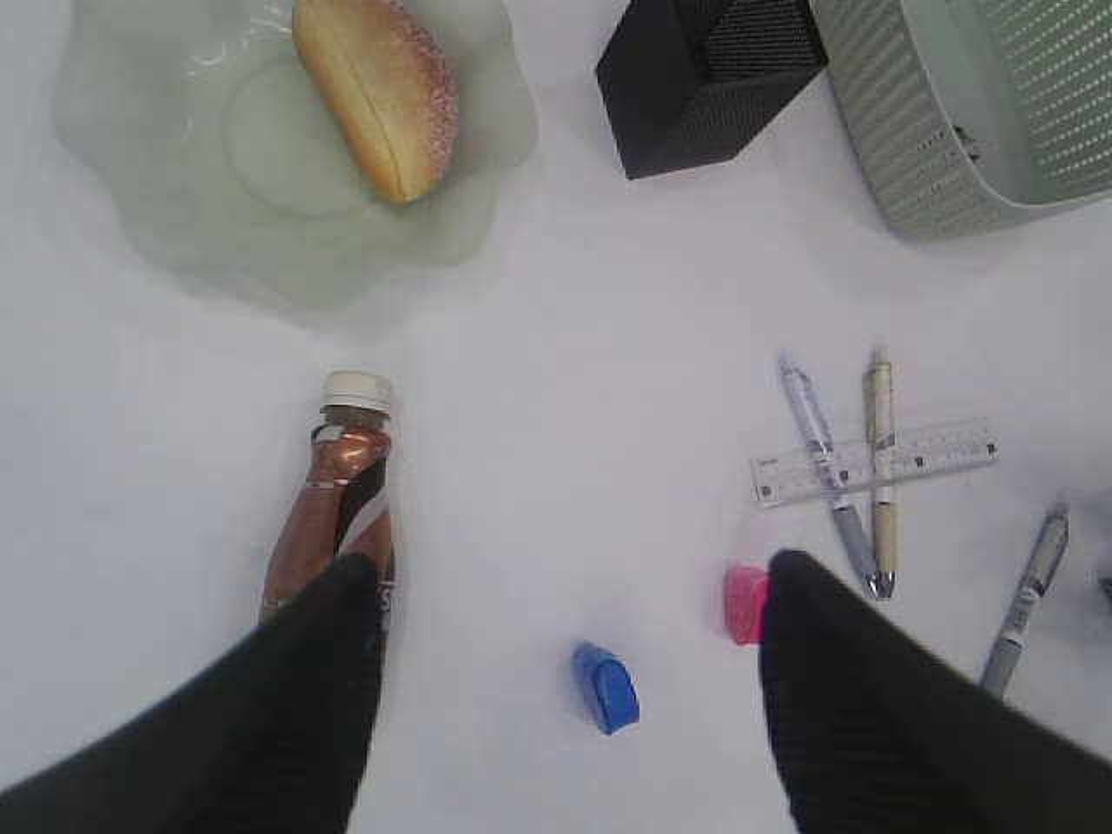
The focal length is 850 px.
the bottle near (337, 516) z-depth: 38.2 cm
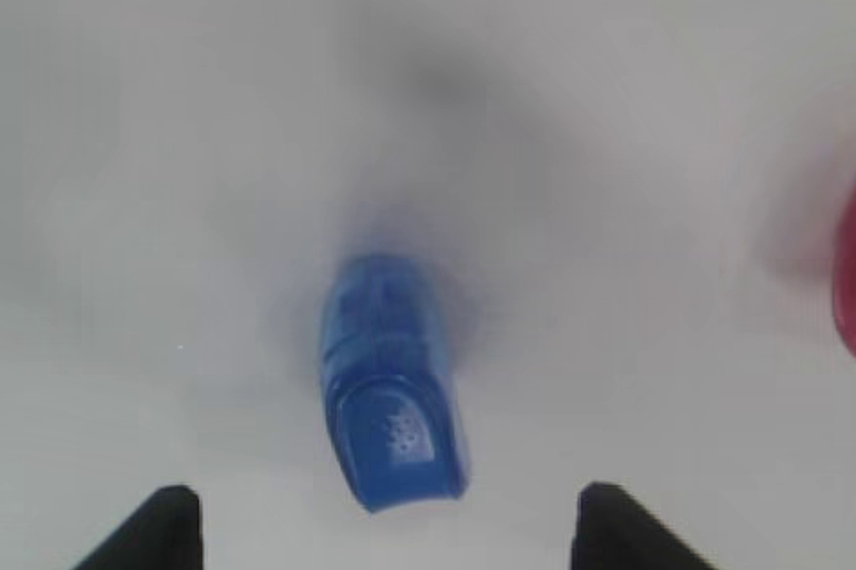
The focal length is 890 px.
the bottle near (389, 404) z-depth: 12.6 cm
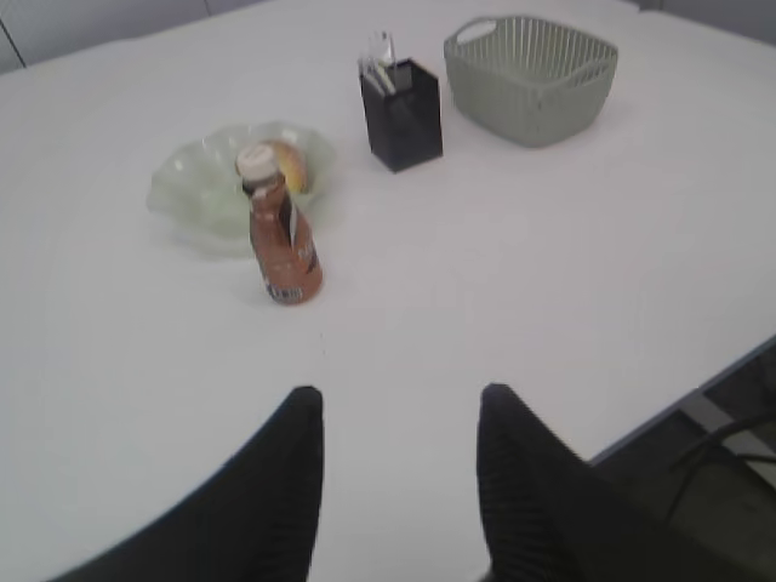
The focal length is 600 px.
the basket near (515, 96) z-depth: 70.7 cm
